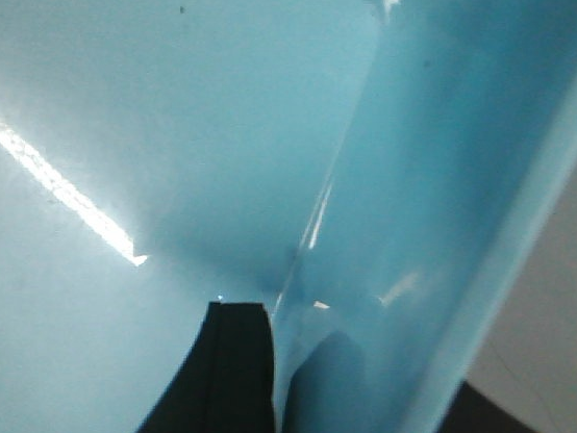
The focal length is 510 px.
camera to the spot at (495, 187) distance pls
A) 0.086 metres B) 0.178 metres
=> A) 0.086 metres
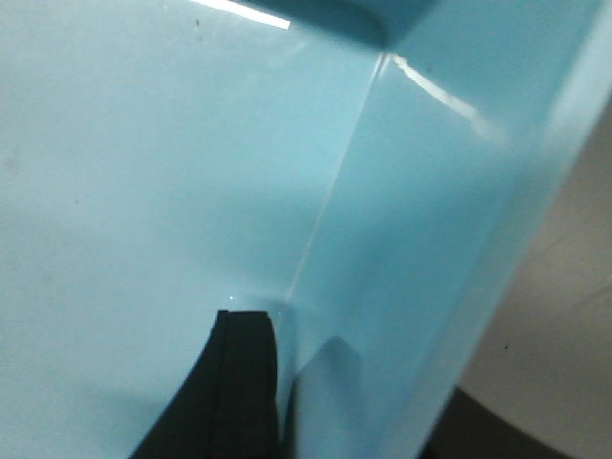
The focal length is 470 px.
camera to the spot at (230, 435) distance pls
A) 0.033 metres B) 0.068 metres
=> B) 0.068 metres
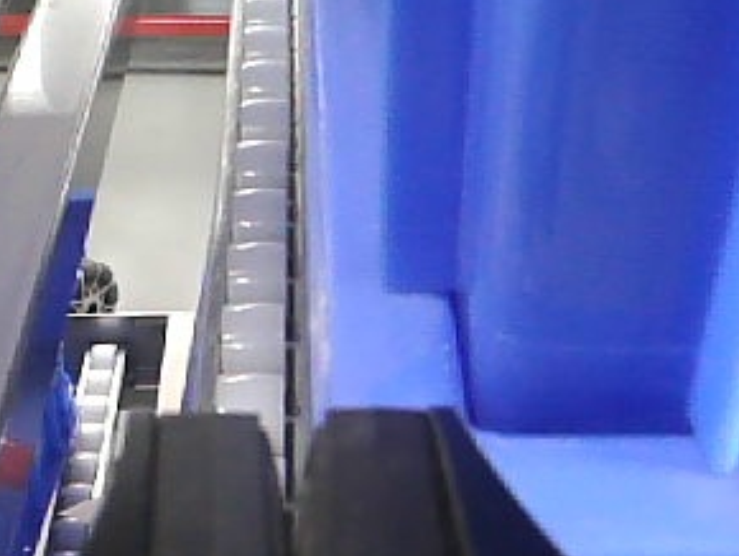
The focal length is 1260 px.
camera to the spot at (454, 424) distance pls
A) 0.060 metres B) 0.112 metres
=> B) 0.112 metres
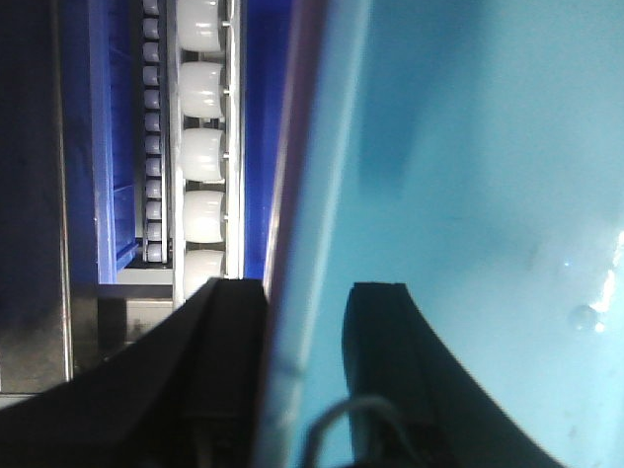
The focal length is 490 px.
camera to the spot at (408, 206) distance pls
A) 0.272 metres B) 0.427 metres C) 0.173 metres D) 0.110 metres
=> C) 0.173 metres
